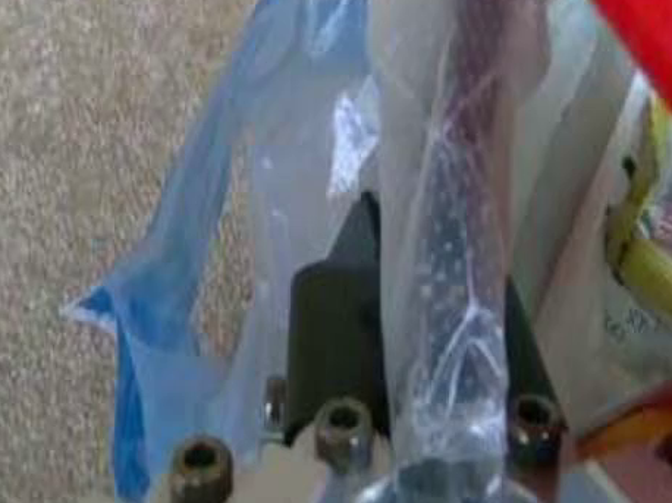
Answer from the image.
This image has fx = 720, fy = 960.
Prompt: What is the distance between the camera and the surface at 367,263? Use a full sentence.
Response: The surface at 367,263 appears at a camera distance of 119 mm.

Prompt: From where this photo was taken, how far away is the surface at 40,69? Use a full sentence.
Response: The photo places the surface at 40,69 at a depth of 359 mm.

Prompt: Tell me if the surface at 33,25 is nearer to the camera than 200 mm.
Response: No

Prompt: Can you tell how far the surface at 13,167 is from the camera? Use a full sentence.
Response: Measured from the camera, the surface at 13,167 is 340 mm away.

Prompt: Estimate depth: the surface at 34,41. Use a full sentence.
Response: The photo places the surface at 34,41 at a depth of 364 mm.

